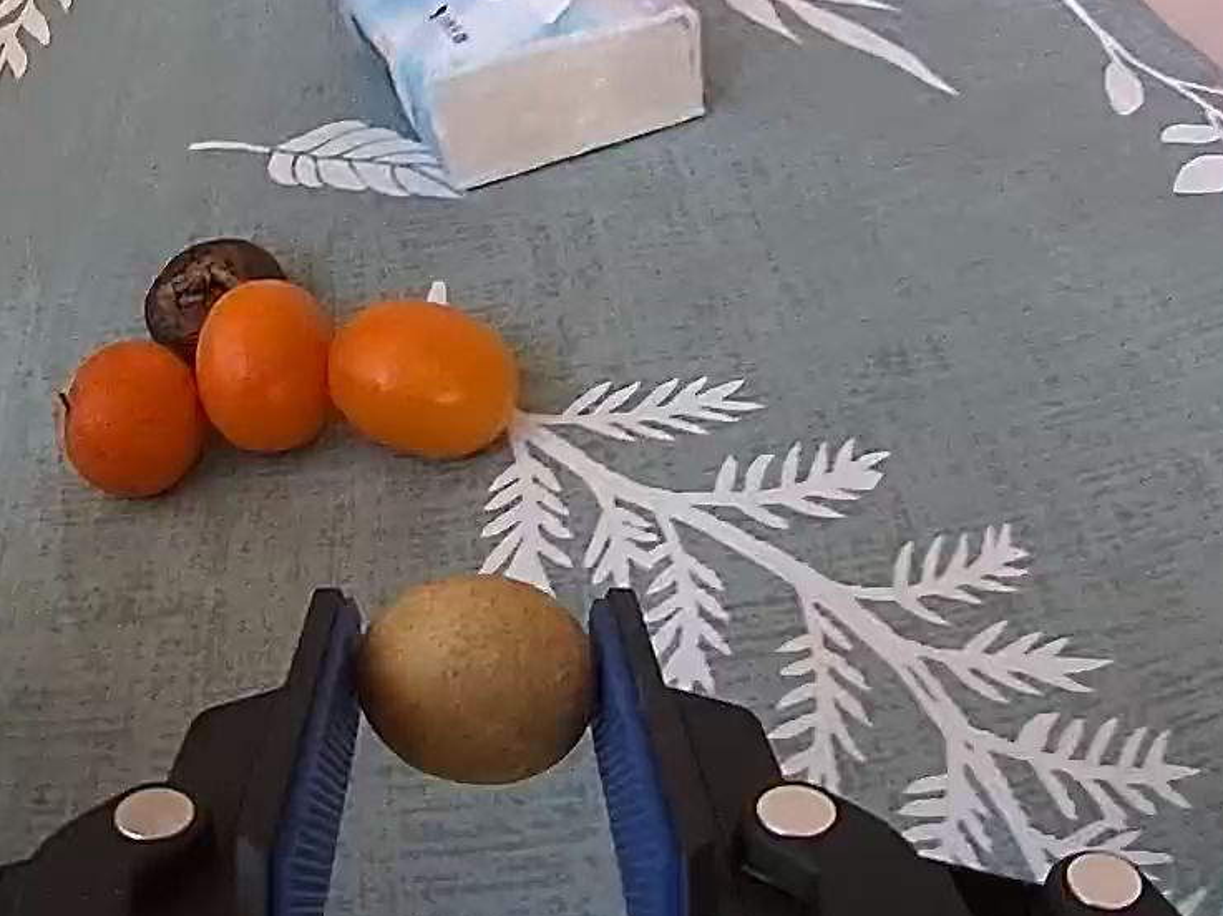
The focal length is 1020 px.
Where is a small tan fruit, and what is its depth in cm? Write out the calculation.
Location: (472, 676)
Edges: (473, 576), (473, 784)
Apparent span = 784 - 576 = 208 px
Real span: about 2.4 cm
Depth = focal length * real span / apparent span = 1020 * 2.4 / 208 = 11.8 cm
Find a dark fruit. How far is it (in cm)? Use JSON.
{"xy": [204, 272], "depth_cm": 27.2}
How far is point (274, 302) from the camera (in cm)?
24.6
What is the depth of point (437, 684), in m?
0.110
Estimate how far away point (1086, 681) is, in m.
0.179
